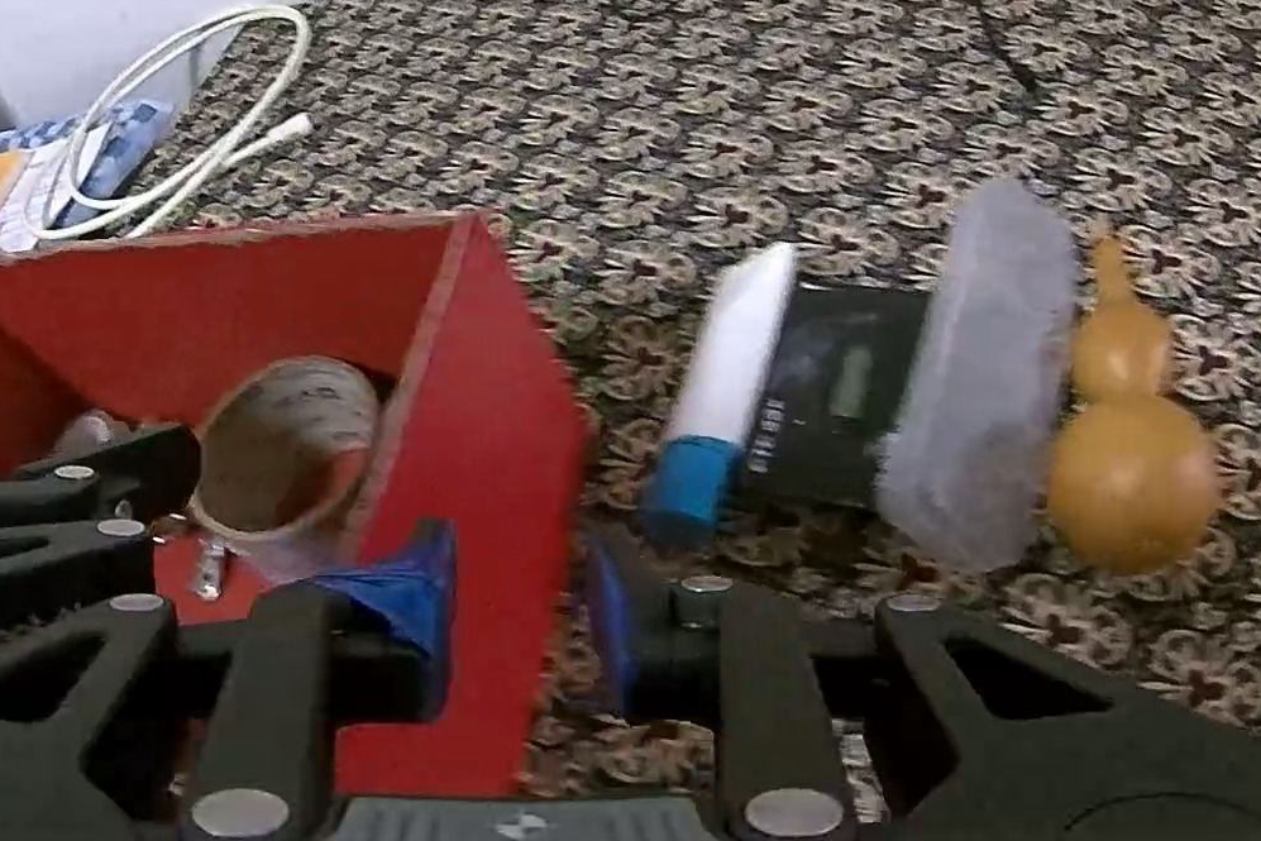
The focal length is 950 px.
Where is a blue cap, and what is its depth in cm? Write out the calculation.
Position in the image: (692, 484)
Endpoints: (667, 548), (705, 436)
Size in the image = √((705 − 667)² + (548 − 436)²) = 118 px
Real size ≈ 4.0 cm
Depth = focal length × real size / size in the image = 950 × 4.0 / 118 = 32.2 cm
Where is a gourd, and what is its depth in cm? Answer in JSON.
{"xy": [1133, 473], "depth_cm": 23.1}
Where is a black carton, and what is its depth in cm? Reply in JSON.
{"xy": [836, 397], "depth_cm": 31.4}
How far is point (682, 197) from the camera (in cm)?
43.5
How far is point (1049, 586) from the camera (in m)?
0.26
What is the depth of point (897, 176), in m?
0.40
